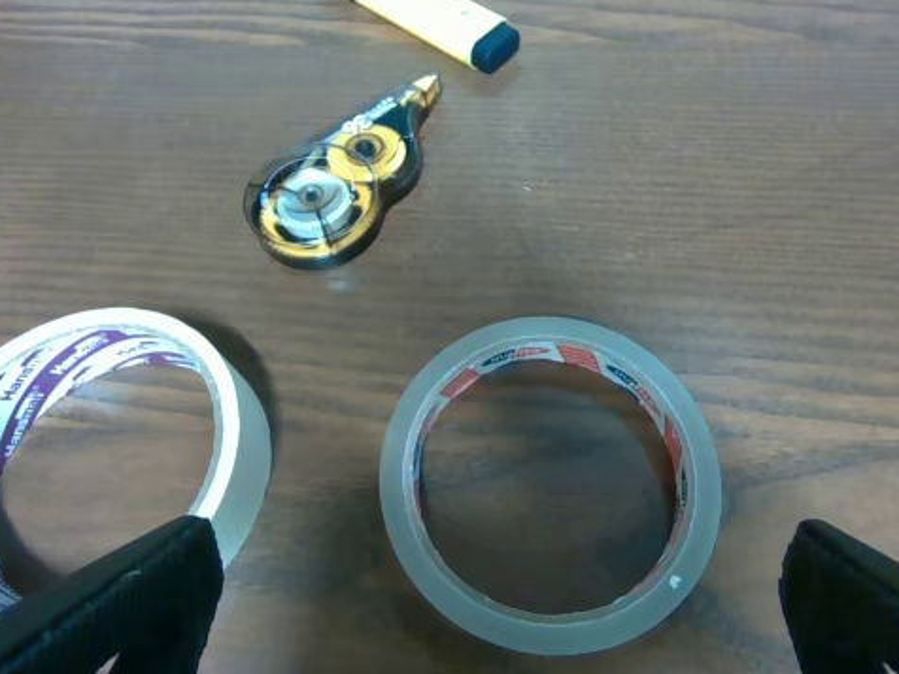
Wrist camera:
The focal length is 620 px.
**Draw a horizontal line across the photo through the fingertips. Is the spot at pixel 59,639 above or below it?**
Below

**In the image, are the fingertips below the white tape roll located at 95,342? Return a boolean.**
True

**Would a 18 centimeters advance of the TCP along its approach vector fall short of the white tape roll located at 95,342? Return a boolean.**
False

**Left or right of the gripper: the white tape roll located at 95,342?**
Left

